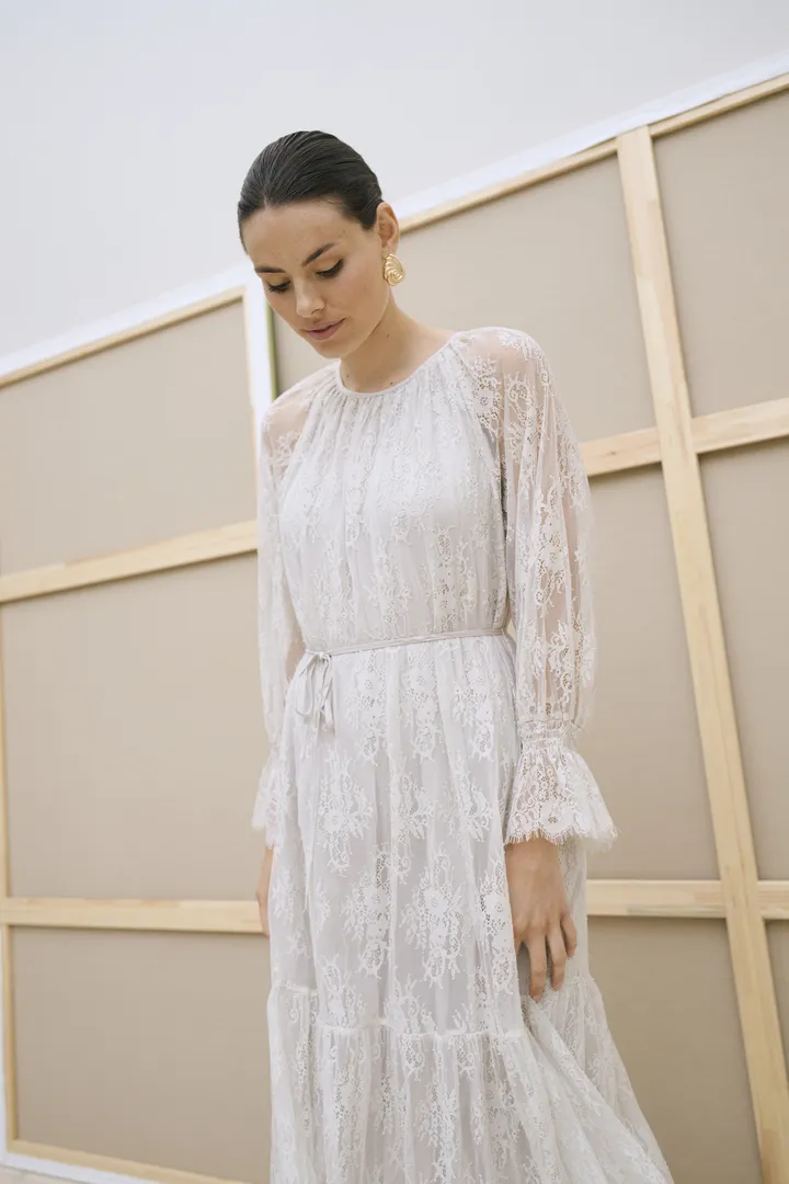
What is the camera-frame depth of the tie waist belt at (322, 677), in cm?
130.0
